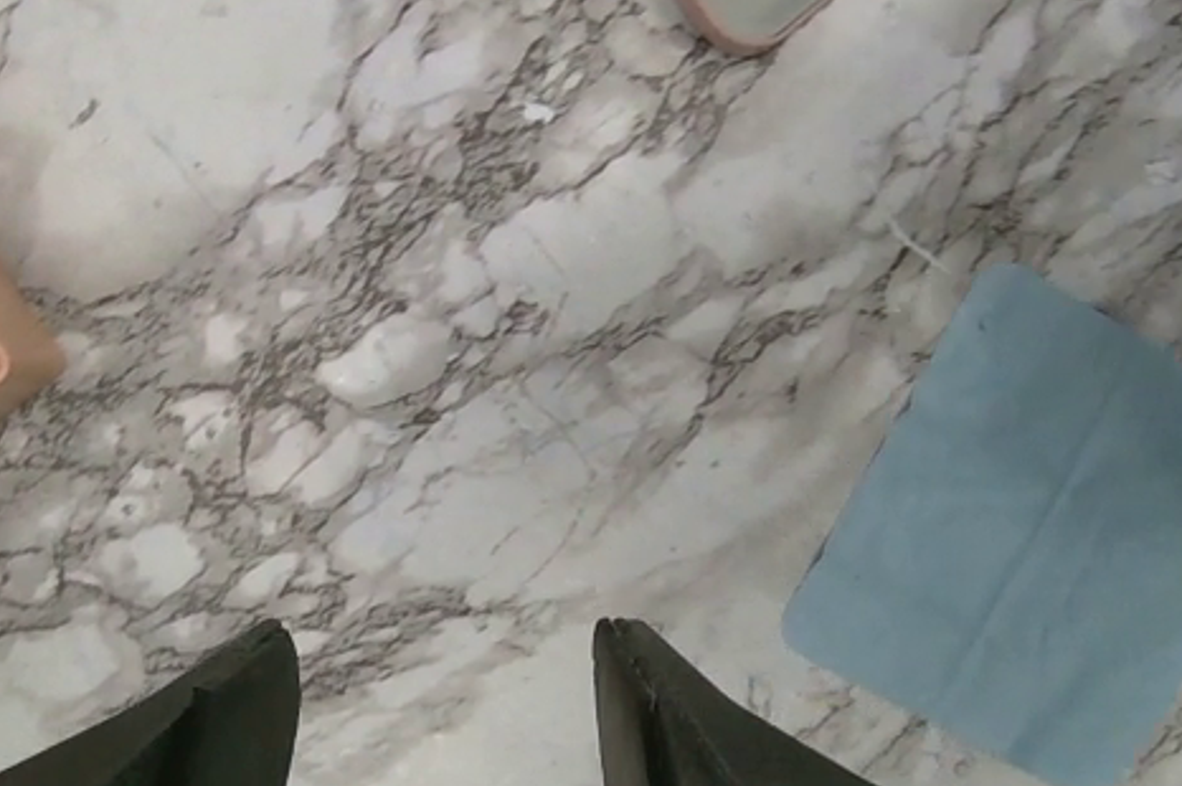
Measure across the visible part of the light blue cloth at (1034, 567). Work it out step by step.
True size ~ 13.9 cm
Edge pixels: (942, 727), (1161, 347)
Size in the image = sqrt((1161 - 942)**2 + (727 - 347)**2) = 439 px
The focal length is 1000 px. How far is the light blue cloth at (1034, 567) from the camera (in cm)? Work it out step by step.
Depth = focal length * true size / size in the image = 1000 * 13.9 / 439 = 31.7 cm
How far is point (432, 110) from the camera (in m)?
0.285
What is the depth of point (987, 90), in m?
0.295
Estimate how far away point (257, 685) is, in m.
0.122
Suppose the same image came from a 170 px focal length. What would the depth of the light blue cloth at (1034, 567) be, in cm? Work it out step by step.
Depth = focal length * true size / size in the image = 170 * 13.9 / 439 = 5.4 cm
